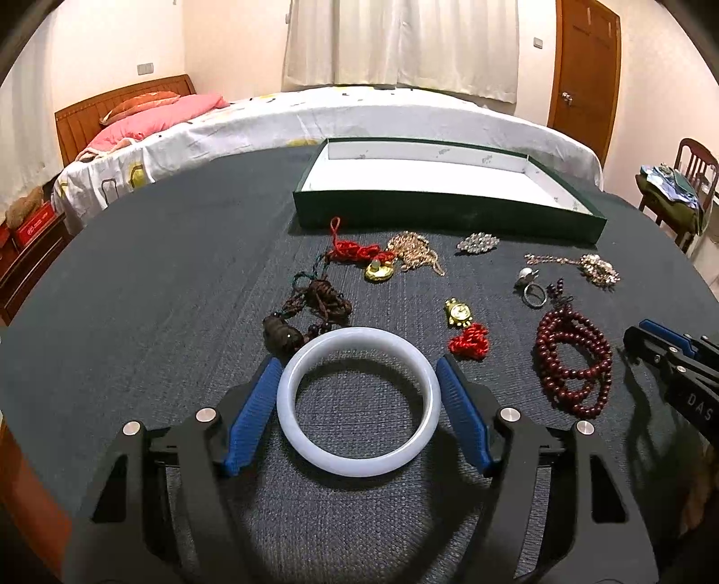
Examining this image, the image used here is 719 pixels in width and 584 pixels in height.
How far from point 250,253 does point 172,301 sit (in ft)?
0.24

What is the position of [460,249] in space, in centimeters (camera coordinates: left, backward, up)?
(-7.9, -20.7, 3.2)

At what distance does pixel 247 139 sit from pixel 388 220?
1.797ft

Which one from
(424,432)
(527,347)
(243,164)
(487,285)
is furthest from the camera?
(243,164)

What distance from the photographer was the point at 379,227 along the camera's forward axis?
0.761ft

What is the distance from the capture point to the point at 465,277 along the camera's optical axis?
188mm

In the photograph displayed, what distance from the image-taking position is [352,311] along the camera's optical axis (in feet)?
0.54

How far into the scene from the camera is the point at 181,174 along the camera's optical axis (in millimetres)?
406

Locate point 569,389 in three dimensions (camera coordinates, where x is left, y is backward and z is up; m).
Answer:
(-0.120, -0.118, -0.057)

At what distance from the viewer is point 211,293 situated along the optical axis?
0.18 metres

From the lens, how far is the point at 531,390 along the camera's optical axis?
4.79 inches

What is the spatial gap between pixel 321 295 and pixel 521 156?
1.336ft

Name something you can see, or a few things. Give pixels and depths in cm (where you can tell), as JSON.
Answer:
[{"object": "red knot", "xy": [469, 344], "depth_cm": 13.6}, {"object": "pale white bangle", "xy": [357, 465]}, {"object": "open green box", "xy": [449, 210], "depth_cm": 21.7}, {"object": "crystal brooch", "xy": [477, 242], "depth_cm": 20.8}]

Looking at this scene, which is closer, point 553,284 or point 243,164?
point 553,284

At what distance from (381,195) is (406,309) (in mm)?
98

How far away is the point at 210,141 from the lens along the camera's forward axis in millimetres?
566

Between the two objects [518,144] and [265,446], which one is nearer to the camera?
[265,446]

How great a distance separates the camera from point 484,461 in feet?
0.20
